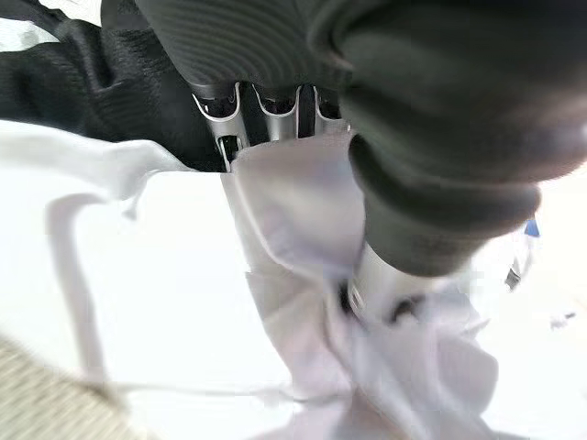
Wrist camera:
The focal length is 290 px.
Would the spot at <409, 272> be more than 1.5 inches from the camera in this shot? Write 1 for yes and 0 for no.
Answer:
1
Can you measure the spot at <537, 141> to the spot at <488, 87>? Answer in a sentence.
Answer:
Taking depth into account, the spot at <537, 141> and the spot at <488, 87> are 0.4 inches apart.
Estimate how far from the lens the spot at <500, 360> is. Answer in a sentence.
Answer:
From the lens, the spot at <500, 360> is about 4.6 inches away.
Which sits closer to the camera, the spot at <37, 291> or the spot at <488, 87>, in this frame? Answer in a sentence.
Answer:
Of the two, the spot at <37, 291> and the spot at <488, 87>, the one nearest the camera is the spot at <488, 87>.
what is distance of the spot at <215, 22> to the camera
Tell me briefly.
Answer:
The spot at <215, 22> is at a depth of 2.4 inches.
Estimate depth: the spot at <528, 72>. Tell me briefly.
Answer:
The depth of the spot at <528, 72> is 1.5 inches.
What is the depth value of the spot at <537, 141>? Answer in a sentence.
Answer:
Measured from the camera, the spot at <537, 141> is 1.6 inches away.
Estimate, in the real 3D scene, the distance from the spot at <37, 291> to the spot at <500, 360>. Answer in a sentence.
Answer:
As the crow flies, the spot at <37, 291> to the spot at <500, 360> is 7.2 inches.
